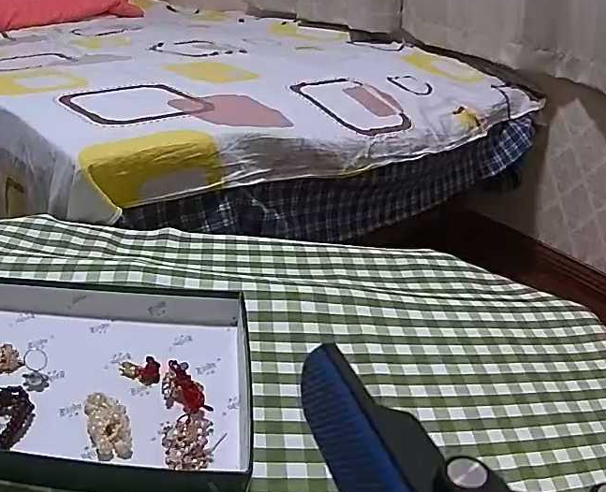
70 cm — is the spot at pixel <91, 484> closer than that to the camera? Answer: yes
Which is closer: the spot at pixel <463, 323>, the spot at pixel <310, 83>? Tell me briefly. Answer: The spot at pixel <463, 323> is the nearer one.
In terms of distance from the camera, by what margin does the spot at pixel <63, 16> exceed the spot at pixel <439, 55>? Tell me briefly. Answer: My estimate is 28.2 cm.
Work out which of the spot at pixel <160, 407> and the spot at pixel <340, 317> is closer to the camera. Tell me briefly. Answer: It looks like the spot at pixel <160, 407> is nearer.
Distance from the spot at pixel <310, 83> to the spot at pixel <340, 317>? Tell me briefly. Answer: I'd say 80.6 cm.
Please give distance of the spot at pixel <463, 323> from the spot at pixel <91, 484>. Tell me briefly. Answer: Roughly 39.7 cm.
